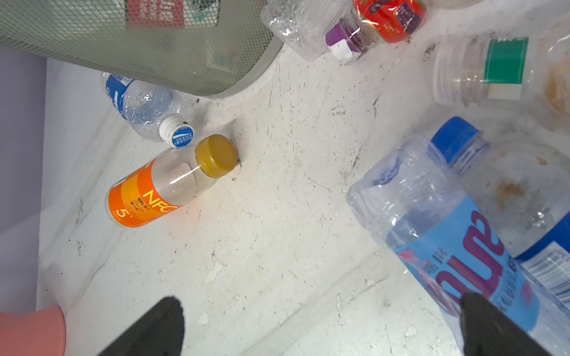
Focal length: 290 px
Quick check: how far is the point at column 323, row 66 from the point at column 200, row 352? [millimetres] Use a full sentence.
The vector from the point at column 323, row 66 to the point at column 200, row 352 has a length of 311 mm.

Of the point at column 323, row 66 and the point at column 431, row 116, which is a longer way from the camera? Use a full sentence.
Of the point at column 323, row 66 and the point at column 431, row 116, the one farther from the camera is the point at column 323, row 66.

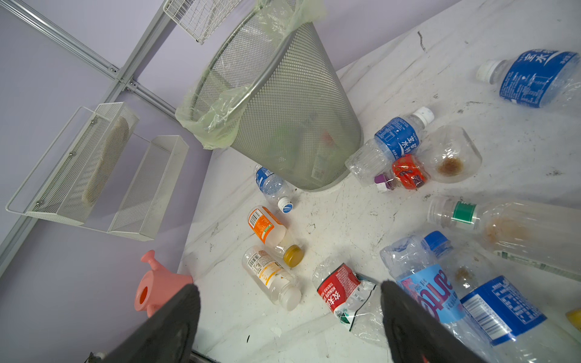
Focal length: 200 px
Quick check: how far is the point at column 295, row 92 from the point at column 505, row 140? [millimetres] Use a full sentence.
The vector from the point at column 295, row 92 to the point at column 505, row 140 has a length of 319 mm.

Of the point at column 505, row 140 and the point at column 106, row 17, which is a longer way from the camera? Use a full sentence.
Of the point at column 505, row 140 and the point at column 106, row 17, the one farther from the camera is the point at column 106, row 17.

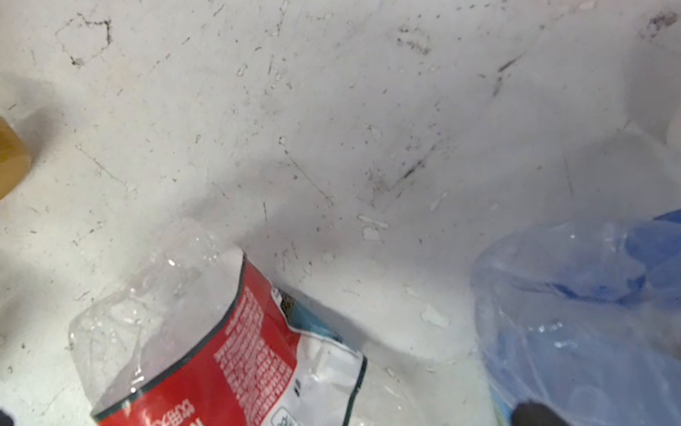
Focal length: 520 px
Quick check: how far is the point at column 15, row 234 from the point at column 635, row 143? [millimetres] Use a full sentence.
The vector from the point at column 15, row 234 to the point at column 635, row 143 has a length of 243 mm.

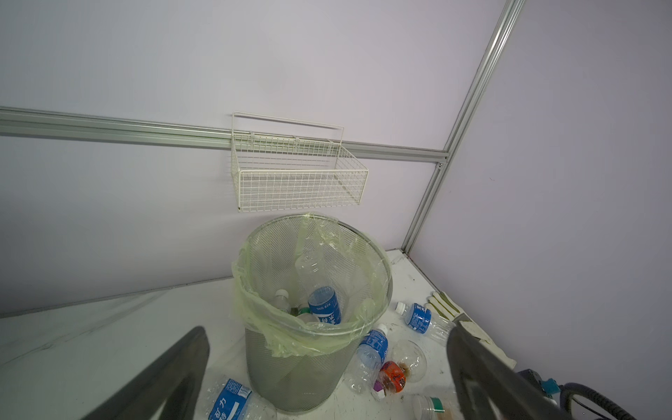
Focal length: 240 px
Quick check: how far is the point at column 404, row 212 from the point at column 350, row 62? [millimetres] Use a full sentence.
The vector from the point at column 404, row 212 to the point at column 350, row 62 has a length of 547 mm.

